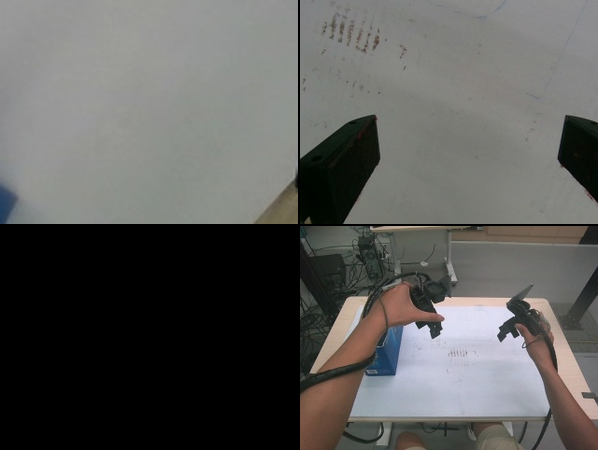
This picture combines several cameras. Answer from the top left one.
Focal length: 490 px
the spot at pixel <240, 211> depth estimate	11.2 in
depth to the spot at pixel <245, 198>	11.1 in
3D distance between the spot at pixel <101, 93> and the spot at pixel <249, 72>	3.0 in
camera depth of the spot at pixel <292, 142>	10.9 in
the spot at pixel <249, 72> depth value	10.5 in
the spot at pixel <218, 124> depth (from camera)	10.7 in
